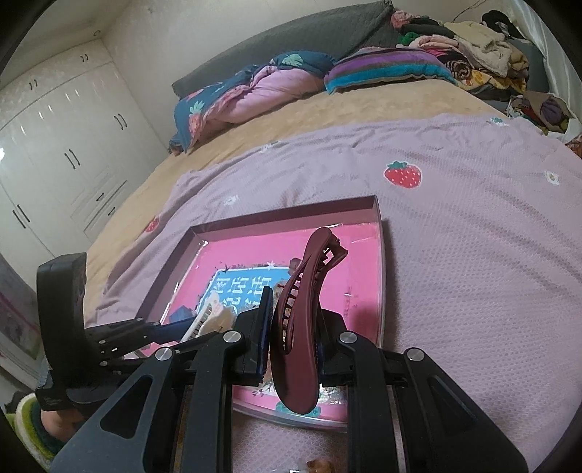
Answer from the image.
I want to know how far the tan blanket located at [327, 109] is from the camera. I need it in centimeters.
=> It's 68.8 cm away.
what depth is the dark grey headboard located at [291, 47] at
I need it in centimeters.
=> Close to 129.4 cm.
From this vantage point, how far off is point [437, 193]? I need it in centimeters.
=> I'd estimate 23.4 cm.
Give the depth of the lilac quilt located at [455, 255] relative to the camera. I need it in centimeters.
=> It's 17.4 cm away.
Depth of the maroon clip located at [298, 328] from the viewer? I need it in centimeters.
=> About 8.7 cm from the camera.
